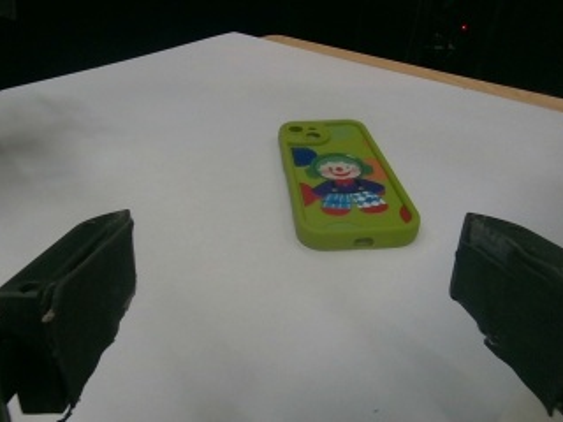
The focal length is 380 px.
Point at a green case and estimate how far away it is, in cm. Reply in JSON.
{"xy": [354, 213], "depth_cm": 24.1}
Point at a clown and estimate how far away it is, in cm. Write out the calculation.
Pixel: (347, 190)
Opposite edges: (301, 187), (373, 181)
Size in pixels = √((373 - 301)² + (187 - 181)²) = 72 px
Actual size ≈ 5.0 cm
Distance from the camera = focal length × actual size / size in pixels = 380 × 5.0 / 72 = 26.4 cm
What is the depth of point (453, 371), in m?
0.168
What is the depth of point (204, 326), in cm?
19.3
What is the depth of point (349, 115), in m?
0.379
